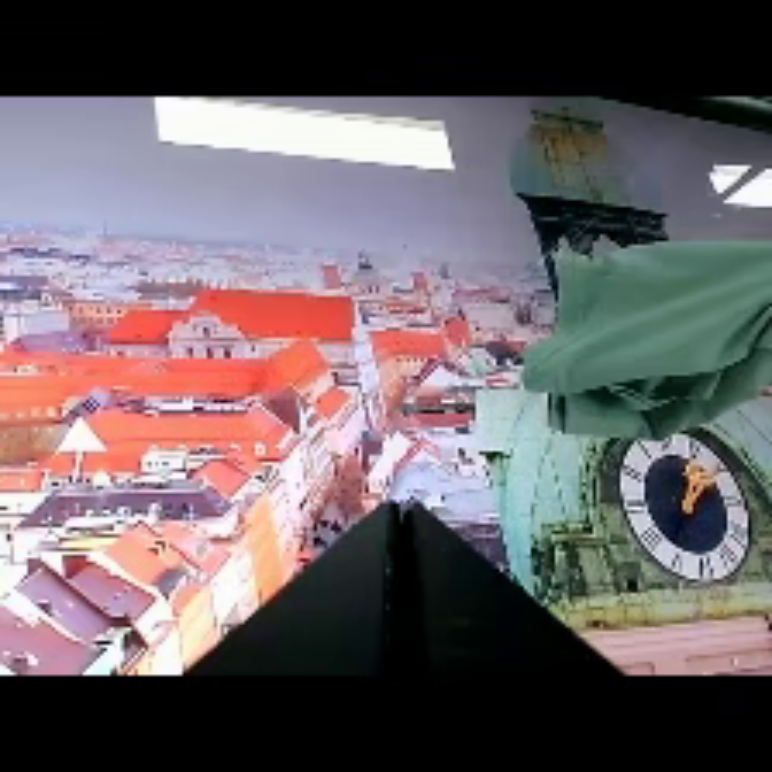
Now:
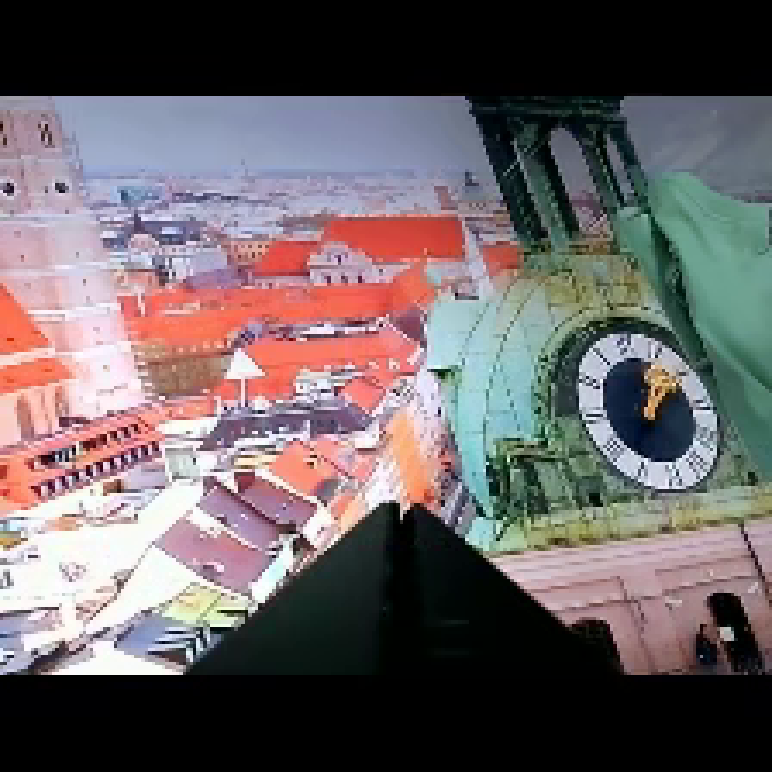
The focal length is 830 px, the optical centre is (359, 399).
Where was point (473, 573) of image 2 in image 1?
on the gripper
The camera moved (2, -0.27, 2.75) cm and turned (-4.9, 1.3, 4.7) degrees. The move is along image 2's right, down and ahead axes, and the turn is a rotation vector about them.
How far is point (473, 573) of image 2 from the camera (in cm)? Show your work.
In image 1: it moves with the camera, so can't triangulate
Estimated depth ≈ 13.6 cm
